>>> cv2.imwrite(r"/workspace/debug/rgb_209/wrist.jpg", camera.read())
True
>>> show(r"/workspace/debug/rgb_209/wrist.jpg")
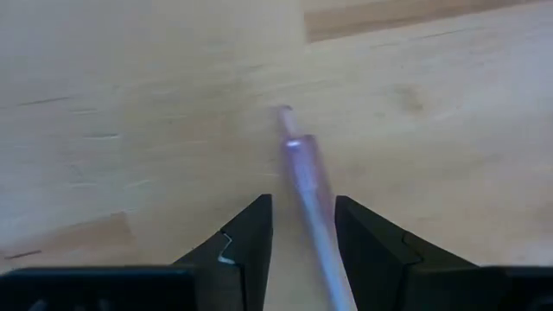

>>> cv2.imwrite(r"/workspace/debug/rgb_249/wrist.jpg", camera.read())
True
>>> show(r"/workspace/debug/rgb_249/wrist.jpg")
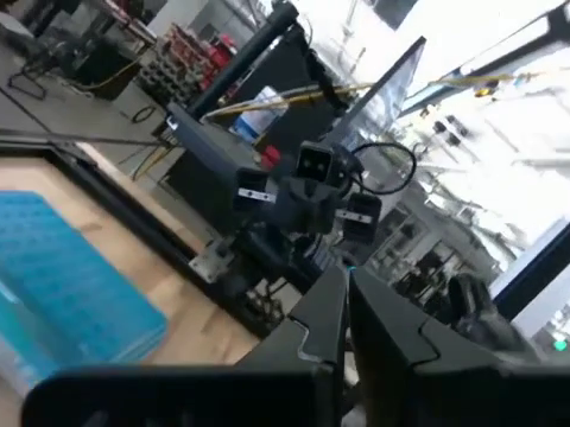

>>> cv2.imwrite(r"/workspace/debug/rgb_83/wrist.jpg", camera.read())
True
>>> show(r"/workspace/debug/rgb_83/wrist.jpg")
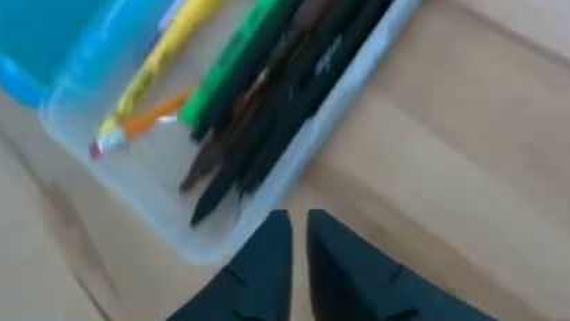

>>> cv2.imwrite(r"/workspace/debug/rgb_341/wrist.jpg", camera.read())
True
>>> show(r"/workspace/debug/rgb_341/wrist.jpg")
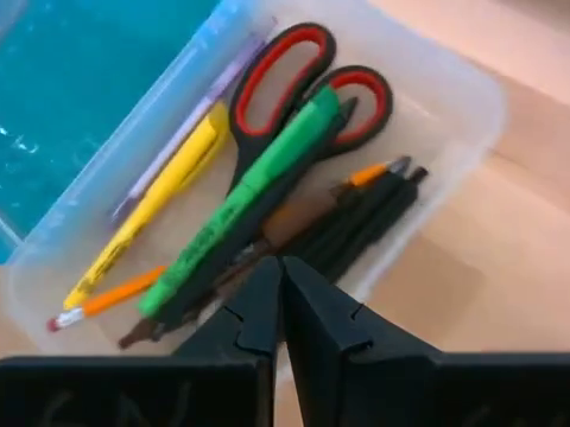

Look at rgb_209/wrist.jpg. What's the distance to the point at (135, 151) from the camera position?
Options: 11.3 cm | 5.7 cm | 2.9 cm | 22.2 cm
11.3 cm
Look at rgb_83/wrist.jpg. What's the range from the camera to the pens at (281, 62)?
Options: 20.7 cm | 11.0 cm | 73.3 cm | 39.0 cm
20.7 cm
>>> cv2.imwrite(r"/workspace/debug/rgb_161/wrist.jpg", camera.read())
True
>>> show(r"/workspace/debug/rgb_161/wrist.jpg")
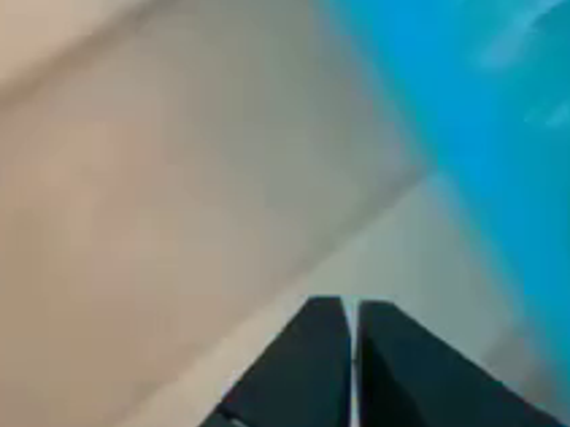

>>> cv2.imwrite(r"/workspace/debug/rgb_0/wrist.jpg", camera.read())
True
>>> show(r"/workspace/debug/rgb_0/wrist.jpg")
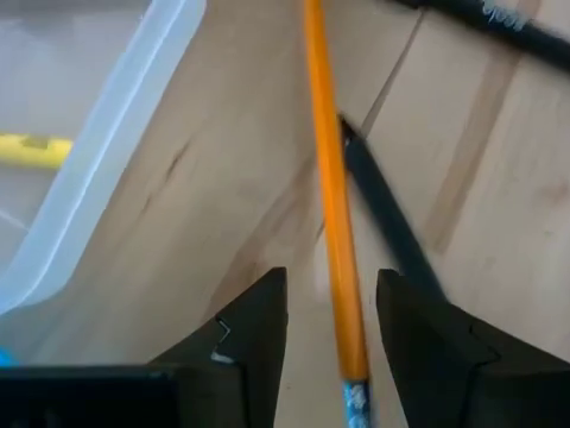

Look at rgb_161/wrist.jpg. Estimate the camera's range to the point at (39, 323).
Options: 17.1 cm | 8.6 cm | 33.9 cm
17.1 cm
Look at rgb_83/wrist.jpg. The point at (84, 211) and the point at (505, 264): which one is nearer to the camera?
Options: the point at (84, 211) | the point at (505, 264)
the point at (505, 264)
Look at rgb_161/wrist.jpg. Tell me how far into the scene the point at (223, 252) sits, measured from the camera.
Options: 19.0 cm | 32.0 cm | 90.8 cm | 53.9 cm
19.0 cm
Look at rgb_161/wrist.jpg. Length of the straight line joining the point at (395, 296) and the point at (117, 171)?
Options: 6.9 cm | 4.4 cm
6.9 cm
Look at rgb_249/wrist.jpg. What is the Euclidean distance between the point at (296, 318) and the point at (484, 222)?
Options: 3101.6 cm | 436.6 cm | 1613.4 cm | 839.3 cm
436.6 cm
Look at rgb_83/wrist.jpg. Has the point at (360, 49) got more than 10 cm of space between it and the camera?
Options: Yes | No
Yes
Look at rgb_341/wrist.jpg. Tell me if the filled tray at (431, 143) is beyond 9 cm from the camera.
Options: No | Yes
Yes
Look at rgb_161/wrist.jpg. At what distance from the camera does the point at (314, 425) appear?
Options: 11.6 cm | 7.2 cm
7.2 cm
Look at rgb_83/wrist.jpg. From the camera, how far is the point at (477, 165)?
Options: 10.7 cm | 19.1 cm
19.1 cm
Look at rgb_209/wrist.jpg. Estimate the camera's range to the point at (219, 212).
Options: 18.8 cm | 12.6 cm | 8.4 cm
12.6 cm
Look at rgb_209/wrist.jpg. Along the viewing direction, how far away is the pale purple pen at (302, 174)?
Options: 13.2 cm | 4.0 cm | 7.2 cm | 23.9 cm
13.2 cm
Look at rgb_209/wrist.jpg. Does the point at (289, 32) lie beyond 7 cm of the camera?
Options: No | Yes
Yes
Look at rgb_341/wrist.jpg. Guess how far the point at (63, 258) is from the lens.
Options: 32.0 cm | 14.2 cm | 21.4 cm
21.4 cm
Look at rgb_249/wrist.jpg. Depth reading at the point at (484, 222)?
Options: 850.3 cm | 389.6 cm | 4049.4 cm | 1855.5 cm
389.6 cm
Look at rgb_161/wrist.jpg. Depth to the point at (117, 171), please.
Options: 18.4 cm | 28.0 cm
18.4 cm
